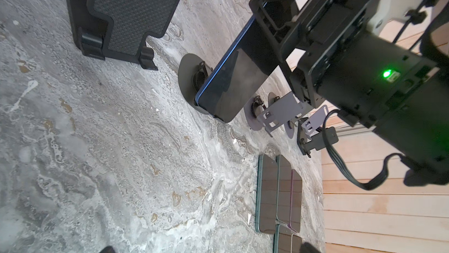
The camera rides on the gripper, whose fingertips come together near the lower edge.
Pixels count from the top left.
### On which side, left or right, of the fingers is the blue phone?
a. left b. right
b.

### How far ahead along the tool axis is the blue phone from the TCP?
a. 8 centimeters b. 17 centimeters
b.

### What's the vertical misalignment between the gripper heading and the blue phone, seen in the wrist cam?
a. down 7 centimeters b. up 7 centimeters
b.

